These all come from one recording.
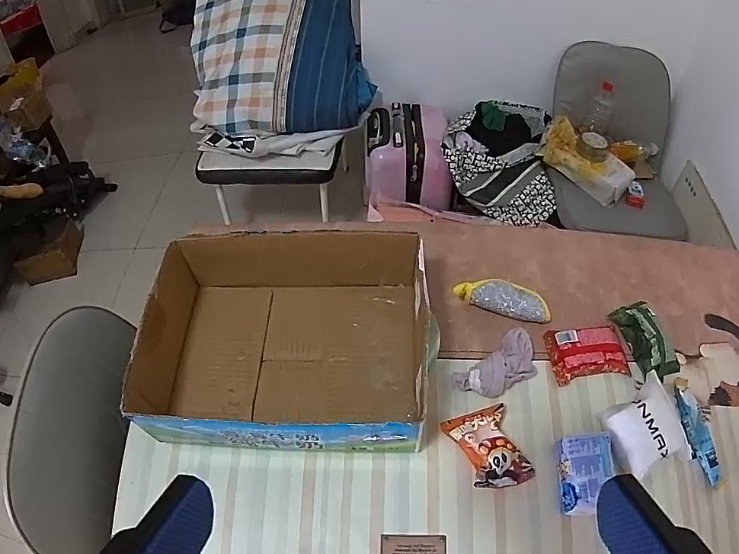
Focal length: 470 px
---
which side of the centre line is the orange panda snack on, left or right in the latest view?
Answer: right
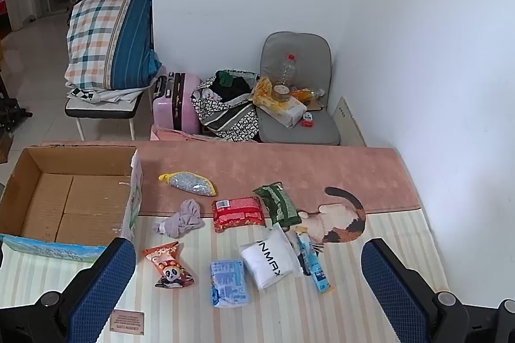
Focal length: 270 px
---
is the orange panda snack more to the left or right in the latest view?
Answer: left
